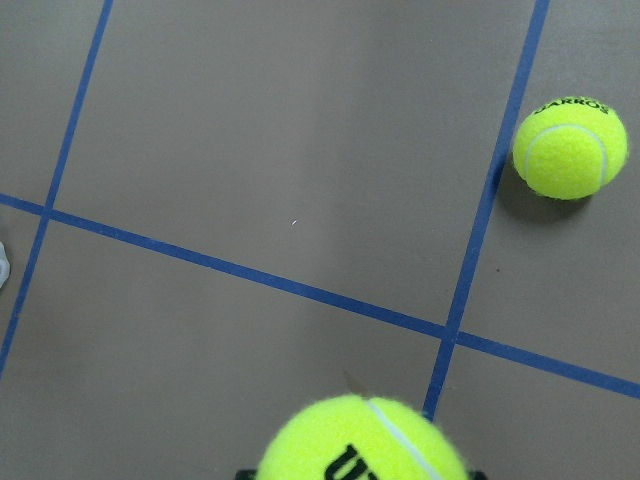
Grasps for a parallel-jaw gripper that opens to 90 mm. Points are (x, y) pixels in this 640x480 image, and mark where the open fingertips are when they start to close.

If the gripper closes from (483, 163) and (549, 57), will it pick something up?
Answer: No

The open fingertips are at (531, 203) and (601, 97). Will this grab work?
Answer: Yes

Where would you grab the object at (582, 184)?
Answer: [[513, 111], [619, 194]]

